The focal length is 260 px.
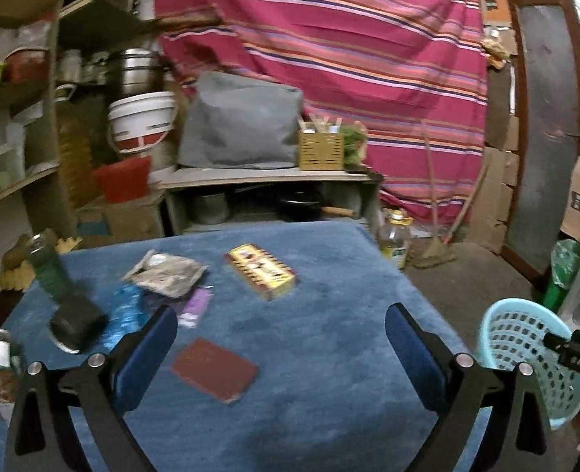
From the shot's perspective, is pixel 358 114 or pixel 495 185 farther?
pixel 495 185

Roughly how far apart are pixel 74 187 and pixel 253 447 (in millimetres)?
983

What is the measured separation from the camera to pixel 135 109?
0.756m

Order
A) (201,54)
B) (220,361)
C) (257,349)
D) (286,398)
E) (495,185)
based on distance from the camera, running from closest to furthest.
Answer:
(286,398) < (220,361) < (257,349) < (201,54) < (495,185)

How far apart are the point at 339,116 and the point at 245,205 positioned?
617mm

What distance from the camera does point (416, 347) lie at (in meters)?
0.079

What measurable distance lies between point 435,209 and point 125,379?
1.574 m

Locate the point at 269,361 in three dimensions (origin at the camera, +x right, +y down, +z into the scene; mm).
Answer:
(-22, 138, 259)

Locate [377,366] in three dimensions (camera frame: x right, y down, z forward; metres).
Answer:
(0.097, 0.142, 0.243)

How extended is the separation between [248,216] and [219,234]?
0.508 meters

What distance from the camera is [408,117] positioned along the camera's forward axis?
1176 millimetres

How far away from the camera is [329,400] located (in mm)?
211

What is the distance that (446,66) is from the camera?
3.350 ft

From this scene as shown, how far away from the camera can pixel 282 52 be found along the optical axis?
0.936 m

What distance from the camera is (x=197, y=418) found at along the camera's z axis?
18.8cm

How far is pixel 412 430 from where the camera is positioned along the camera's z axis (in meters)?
0.167

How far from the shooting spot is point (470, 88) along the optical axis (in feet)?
3.500

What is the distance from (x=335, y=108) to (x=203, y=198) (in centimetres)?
73.2

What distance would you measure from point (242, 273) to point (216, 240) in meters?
0.130

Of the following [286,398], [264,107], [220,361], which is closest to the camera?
[286,398]

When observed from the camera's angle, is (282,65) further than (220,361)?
Yes

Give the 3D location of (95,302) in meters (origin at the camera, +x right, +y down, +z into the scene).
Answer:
(-0.315, 0.109, 0.318)

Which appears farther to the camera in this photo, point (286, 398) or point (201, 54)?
point (201, 54)
